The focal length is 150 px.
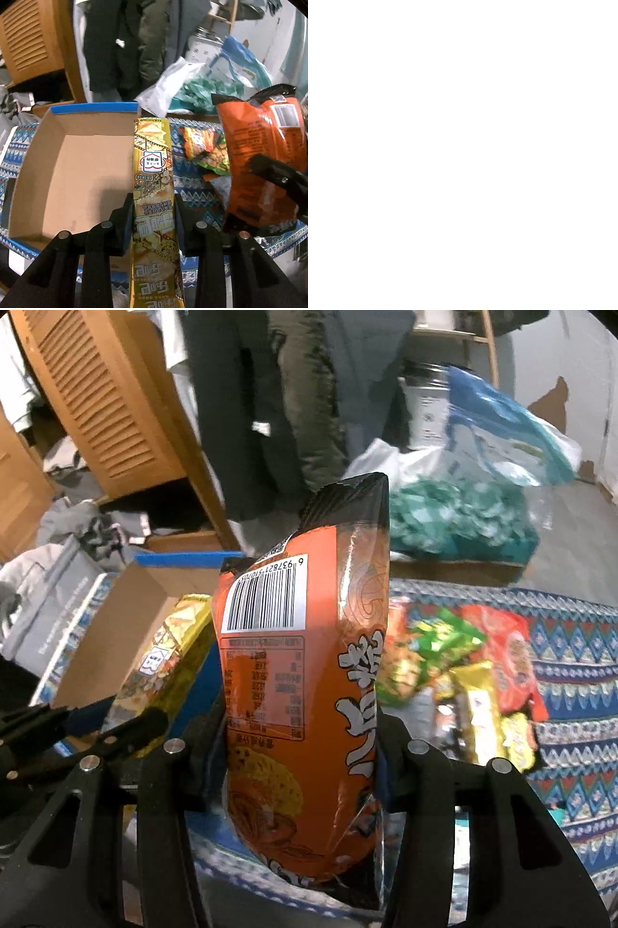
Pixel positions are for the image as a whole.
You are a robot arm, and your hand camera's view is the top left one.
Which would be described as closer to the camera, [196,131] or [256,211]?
[256,211]

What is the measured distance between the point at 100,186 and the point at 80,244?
250mm

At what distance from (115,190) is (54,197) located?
155mm

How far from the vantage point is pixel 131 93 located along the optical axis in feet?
1.843

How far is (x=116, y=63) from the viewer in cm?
46.1

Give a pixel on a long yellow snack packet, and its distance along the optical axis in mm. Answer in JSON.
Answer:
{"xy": [153, 180], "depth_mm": 117}

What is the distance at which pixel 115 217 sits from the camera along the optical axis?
86 millimetres

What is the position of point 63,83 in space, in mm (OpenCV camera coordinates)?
(-525, -415, 653)

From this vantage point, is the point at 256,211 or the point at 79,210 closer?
the point at 256,211

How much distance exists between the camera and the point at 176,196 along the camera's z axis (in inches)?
4.29

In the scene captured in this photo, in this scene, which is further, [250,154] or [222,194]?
[222,194]

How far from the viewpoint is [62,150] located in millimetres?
336

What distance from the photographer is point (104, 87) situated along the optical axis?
495mm

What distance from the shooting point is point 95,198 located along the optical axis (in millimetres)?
284

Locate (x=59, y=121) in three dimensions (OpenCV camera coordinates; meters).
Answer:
(-0.243, -0.087, 0.313)

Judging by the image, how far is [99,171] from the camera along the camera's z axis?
1.037 feet

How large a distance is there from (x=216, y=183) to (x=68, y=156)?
36.1 centimetres

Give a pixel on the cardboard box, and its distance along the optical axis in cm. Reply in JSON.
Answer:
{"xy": [68, 166], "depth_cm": 31.6}

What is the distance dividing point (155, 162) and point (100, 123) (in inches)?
9.80
